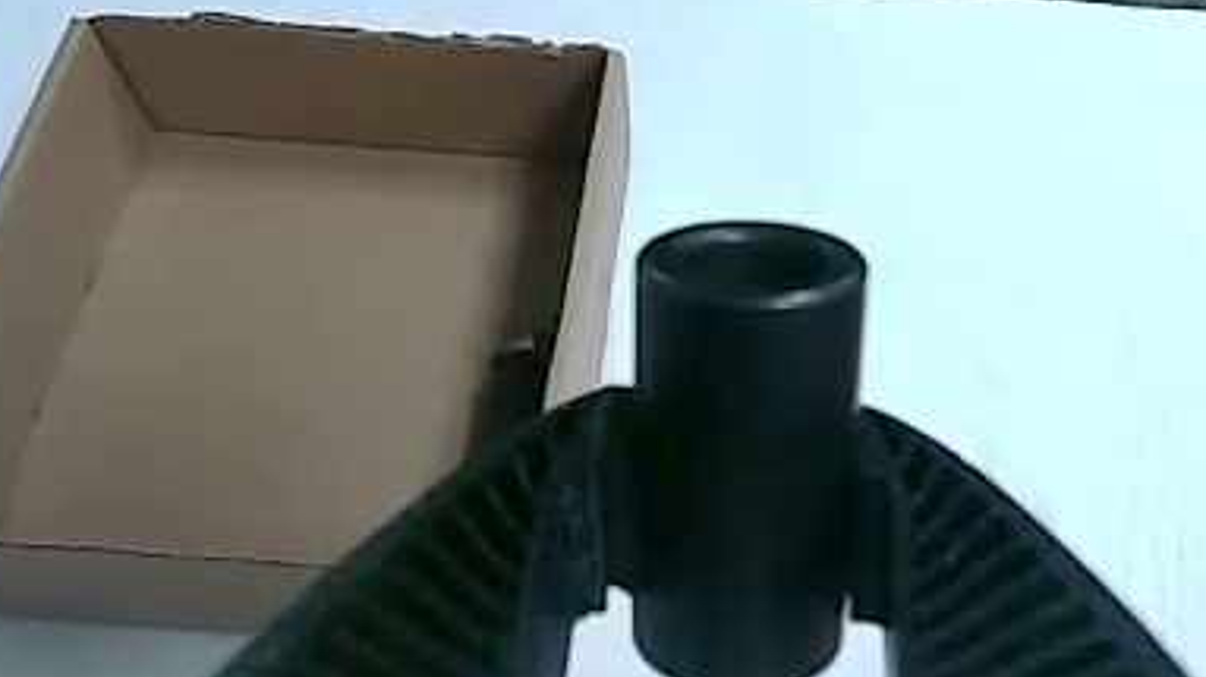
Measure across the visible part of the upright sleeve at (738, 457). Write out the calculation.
Actual span ≈ 2.2 cm
Endpoints: (633, 449), (859, 468)
Apparent span = sqrt((859 - 633)^2 + (468 - 449)^2) = 227 px
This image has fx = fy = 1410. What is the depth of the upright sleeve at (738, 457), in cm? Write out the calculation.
Depth = focal length * actual span / apparent span = 1410 * 2.2 / 227 = 13.7 cm
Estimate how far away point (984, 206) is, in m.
0.417
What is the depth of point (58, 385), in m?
0.377
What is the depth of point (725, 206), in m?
0.415
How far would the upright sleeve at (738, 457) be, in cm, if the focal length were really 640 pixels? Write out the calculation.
Depth = focal length * actual span / apparent span = 640 * 2.2 / 227 = 6.2 cm
